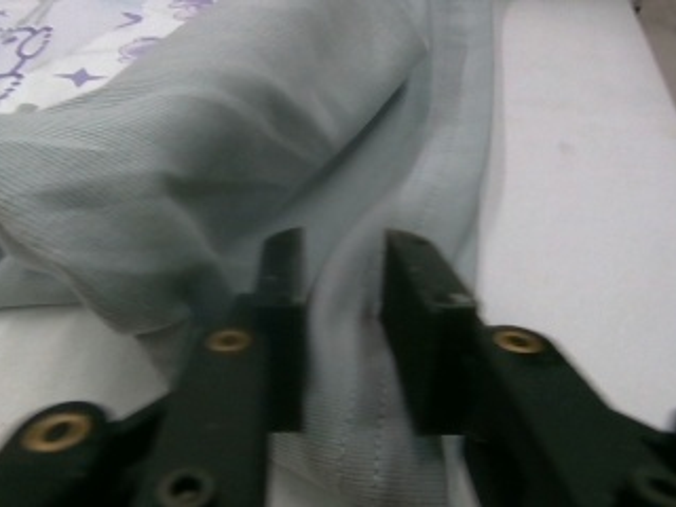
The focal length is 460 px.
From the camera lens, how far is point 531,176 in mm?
147

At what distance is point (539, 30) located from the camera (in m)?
0.202

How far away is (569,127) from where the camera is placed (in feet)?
0.532

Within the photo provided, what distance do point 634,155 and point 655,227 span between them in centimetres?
3.1

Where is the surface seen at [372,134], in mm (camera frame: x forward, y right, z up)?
(143, 10, 37)

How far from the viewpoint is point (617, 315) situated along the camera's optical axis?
0.118 m

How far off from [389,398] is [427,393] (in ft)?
0.041

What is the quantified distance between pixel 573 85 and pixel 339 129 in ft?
0.345

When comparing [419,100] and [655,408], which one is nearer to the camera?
[655,408]

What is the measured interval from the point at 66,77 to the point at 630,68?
0.219 m

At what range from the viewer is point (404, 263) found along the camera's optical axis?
0.283 feet

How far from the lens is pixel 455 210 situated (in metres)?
0.117

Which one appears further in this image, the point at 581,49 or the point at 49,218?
the point at 581,49

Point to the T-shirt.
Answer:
[170,159]

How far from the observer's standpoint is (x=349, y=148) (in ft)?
0.445

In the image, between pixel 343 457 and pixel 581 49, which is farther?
pixel 581 49

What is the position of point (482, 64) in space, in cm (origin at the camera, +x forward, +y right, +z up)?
(17.7, 5.4, 7.1)

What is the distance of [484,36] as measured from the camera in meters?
0.189
